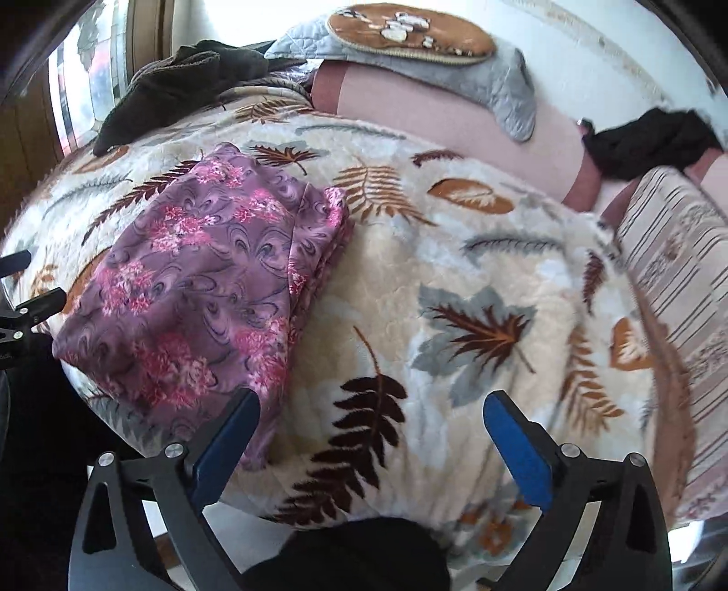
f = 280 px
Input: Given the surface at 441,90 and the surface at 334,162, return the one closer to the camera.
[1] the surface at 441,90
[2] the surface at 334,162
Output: [2] the surface at 334,162
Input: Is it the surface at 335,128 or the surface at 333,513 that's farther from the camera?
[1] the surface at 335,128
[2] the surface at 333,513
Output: [1] the surface at 335,128
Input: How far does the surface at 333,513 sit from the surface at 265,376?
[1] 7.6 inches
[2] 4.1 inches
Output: [2] 4.1 inches
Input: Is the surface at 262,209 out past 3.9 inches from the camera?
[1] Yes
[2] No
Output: [1] Yes
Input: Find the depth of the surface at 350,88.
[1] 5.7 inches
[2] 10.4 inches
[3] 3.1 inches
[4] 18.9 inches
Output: [4] 18.9 inches
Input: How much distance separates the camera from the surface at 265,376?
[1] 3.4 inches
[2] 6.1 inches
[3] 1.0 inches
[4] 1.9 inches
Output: [2] 6.1 inches
